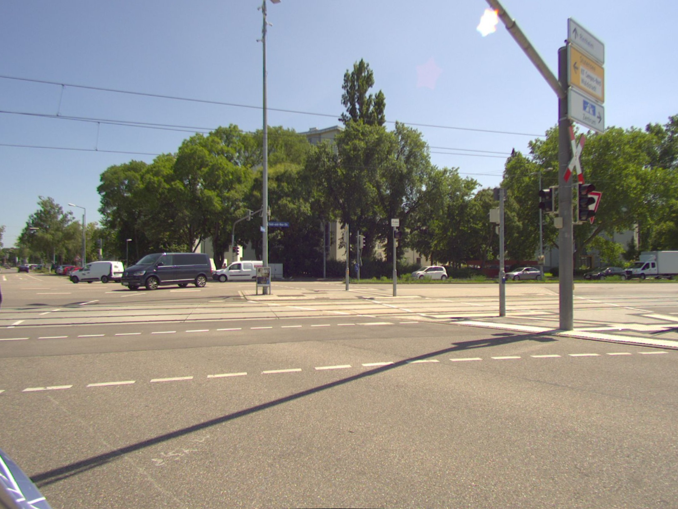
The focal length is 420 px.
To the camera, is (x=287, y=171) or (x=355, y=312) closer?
(x=355, y=312)

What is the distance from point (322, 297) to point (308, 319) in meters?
7.61

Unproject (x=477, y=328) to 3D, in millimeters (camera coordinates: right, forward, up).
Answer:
(3264, 9952, -1683)

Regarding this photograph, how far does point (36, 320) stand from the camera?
468 inches

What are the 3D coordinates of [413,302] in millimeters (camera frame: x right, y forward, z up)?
(3056, 17335, -1917)

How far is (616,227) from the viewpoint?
5978 centimetres

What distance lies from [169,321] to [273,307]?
444cm

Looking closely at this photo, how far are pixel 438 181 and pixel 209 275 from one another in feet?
90.2

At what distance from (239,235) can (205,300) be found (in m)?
30.0

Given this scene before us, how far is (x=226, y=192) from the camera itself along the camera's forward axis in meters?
52.5

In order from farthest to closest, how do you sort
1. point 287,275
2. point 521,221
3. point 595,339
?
point 521,221 > point 287,275 > point 595,339

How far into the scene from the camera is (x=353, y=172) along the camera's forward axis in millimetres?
40747

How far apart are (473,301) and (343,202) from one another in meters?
24.2

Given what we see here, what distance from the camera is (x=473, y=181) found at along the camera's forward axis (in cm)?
4845

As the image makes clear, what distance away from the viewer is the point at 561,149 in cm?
946

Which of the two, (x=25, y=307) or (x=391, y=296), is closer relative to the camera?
(x=25, y=307)

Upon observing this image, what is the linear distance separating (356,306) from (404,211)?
3236 centimetres

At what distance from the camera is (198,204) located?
51.3m

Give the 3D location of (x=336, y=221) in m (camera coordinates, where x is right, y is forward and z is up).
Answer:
(-0.31, 55.25, 4.23)

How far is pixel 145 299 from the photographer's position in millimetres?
18437

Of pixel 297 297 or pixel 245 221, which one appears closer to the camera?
pixel 297 297

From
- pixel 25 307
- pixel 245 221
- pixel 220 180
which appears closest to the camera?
pixel 25 307

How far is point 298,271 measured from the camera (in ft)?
143
